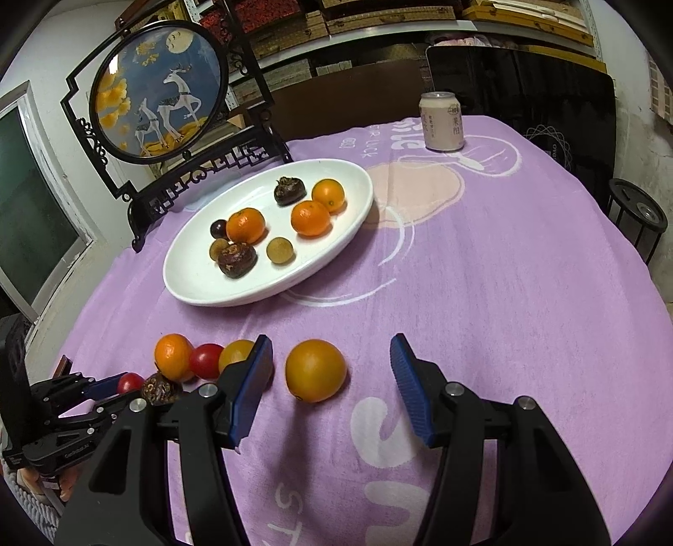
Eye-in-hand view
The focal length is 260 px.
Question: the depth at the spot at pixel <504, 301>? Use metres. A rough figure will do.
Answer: 0.15 m

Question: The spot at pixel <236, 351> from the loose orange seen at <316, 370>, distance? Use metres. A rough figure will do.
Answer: 0.06 m

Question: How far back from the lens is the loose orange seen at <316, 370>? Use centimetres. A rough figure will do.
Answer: 13 cm

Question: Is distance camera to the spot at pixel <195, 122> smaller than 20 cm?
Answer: no

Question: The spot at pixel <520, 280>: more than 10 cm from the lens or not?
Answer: yes

